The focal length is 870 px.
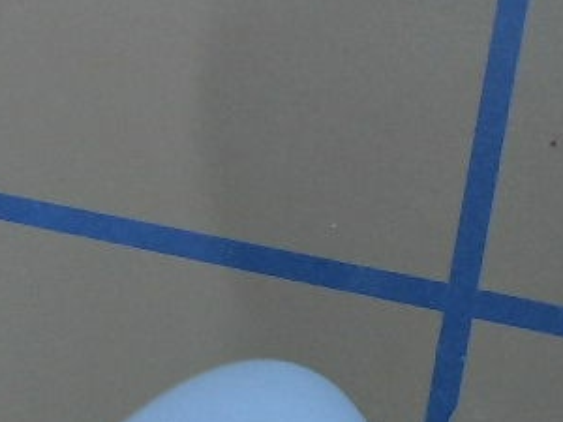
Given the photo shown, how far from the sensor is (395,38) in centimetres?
29.1

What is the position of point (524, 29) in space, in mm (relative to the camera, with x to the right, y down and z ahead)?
(81, -60, 280)

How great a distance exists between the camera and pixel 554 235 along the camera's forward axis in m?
0.282

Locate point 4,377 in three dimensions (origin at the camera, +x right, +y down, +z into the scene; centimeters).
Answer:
(-10.3, 6.2, 33.6)

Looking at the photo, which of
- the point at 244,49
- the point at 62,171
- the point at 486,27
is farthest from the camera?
the point at 62,171

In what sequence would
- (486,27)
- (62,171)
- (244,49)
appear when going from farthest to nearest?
(62,171) → (244,49) → (486,27)

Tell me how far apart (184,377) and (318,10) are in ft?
0.457

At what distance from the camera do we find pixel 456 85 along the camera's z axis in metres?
0.287

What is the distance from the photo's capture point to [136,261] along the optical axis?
320 millimetres

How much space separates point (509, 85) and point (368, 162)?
5.4 centimetres

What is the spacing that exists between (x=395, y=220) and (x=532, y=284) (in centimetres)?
5.0

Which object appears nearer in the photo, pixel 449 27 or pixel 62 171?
pixel 449 27

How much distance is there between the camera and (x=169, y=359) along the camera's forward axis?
319 mm

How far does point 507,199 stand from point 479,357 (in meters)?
0.054

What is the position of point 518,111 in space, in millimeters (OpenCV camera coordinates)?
(79, -33, 282)

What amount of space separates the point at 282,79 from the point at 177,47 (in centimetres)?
4.1

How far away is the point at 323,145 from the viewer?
0.300m

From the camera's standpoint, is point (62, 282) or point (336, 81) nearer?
point (336, 81)

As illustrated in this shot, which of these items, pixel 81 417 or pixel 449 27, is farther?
pixel 81 417

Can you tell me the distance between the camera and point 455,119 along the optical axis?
288 mm

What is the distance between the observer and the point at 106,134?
321mm

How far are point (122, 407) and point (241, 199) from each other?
89mm

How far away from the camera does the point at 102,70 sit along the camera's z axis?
320 mm
